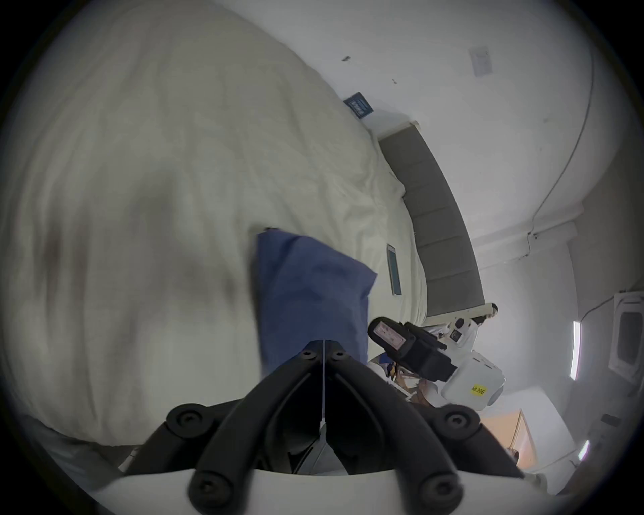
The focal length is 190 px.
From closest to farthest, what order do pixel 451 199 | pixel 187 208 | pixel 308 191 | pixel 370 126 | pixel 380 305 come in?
1. pixel 187 208
2. pixel 308 191
3. pixel 380 305
4. pixel 451 199
5. pixel 370 126

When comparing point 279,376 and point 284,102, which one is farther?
point 284,102

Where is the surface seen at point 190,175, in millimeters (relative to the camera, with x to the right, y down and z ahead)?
(-132, -83, 150)

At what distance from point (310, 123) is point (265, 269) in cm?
37.9

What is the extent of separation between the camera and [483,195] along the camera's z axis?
1818 millimetres

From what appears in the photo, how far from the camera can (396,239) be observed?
2.212ft

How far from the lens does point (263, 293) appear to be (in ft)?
0.635

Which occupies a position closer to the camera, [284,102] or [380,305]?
[284,102]

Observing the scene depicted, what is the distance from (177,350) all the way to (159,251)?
8.1cm

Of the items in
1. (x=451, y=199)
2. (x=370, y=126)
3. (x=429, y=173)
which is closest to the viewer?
(x=451, y=199)

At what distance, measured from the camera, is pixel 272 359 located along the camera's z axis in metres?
0.178

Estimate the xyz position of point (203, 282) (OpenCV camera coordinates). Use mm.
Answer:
(-104, 21, 146)

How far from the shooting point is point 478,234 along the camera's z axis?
322.2 cm

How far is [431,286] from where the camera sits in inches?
30.04

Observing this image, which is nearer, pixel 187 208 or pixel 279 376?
pixel 279 376

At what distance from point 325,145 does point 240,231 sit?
341mm

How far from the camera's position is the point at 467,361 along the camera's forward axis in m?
0.175

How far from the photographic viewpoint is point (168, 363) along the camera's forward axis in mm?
102

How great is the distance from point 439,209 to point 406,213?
0.168 meters

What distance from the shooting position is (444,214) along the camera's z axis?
0.778 metres

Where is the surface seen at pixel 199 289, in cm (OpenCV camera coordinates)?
(-10.6, 2.7, 14.2)

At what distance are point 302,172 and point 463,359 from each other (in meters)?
0.376

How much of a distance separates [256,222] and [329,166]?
0.264m
